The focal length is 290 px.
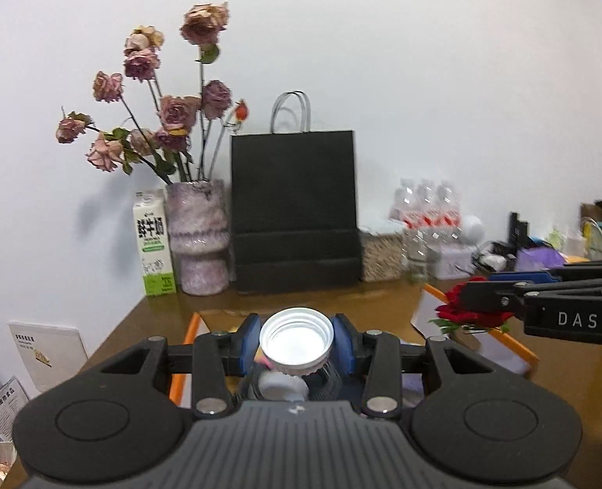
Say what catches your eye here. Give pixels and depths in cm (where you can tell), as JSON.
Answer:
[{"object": "milk carton", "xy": [156, 245], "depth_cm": 58.4}, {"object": "white screw cap", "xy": [296, 335], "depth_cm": 14.0}, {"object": "orange-rimmed tray", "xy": [191, 331]}, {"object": "black paper bag", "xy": [294, 210], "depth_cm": 58.4}]

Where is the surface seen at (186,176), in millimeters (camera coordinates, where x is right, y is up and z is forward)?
(-228, 136, 540)

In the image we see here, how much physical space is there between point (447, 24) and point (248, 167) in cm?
74.2

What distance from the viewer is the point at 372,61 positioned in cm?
62.4

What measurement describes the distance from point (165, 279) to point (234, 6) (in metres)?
0.71

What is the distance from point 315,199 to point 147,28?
48.6 centimetres

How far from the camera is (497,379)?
59mm

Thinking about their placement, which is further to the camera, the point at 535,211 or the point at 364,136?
the point at 535,211

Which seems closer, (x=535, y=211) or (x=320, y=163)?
(x=320, y=163)

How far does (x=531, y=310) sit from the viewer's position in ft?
0.34

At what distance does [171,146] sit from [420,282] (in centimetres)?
57.7

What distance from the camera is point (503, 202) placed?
74.1 centimetres

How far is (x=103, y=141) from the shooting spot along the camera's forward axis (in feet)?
1.34

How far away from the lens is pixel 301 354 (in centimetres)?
13.1

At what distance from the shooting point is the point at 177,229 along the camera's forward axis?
561 millimetres

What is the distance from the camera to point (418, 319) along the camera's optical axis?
41.1 centimetres

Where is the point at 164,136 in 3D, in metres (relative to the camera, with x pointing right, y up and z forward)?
(-0.232, 0.186, 0.436)

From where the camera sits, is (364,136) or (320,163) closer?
(320,163)
